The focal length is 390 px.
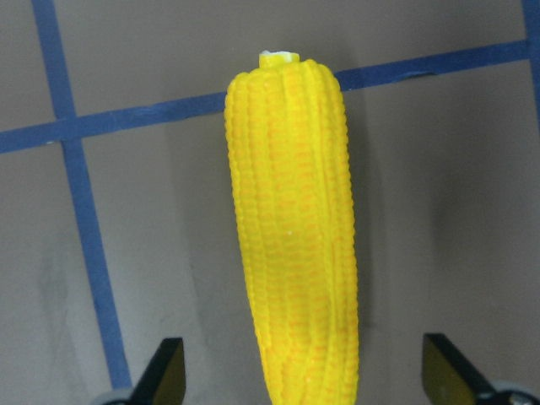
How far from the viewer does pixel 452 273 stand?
20.3 centimetres

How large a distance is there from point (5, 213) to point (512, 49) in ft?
0.859

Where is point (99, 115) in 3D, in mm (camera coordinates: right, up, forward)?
(-82, 42, 186)

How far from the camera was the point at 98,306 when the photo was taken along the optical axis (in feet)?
0.636

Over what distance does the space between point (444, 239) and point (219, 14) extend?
15.7 cm

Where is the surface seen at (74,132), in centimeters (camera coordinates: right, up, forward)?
(-9.4, 3.4, 18.6)

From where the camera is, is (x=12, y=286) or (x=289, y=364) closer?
(x=289, y=364)

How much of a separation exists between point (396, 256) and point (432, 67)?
9.6 cm

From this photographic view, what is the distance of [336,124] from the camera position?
0.156 meters

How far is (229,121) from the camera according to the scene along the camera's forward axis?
0.160 m

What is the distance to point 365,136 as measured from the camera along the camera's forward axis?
0.194 meters

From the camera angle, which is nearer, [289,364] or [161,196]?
[289,364]

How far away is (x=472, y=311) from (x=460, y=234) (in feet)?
0.138

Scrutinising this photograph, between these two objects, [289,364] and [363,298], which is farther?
[363,298]

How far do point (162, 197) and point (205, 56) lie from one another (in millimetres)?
71

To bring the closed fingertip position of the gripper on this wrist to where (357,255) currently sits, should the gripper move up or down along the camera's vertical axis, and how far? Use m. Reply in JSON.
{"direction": "up", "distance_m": 0.032}

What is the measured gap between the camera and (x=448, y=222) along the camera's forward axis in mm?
201

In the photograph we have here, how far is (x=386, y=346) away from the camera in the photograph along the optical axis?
0.204 metres

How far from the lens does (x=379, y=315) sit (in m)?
0.203

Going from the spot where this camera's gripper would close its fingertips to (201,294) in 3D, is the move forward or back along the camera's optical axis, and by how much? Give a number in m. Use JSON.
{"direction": "forward", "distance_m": 0.036}

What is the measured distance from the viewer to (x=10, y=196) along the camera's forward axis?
187 millimetres

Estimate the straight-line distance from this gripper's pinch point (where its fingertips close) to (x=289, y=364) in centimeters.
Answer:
0.9

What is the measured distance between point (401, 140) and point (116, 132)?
5.48 inches

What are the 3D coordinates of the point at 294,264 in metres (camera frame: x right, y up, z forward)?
(0.009, -0.023, 0.152)

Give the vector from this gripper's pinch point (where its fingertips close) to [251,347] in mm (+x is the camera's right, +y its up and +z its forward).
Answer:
(-22, -16, 40)
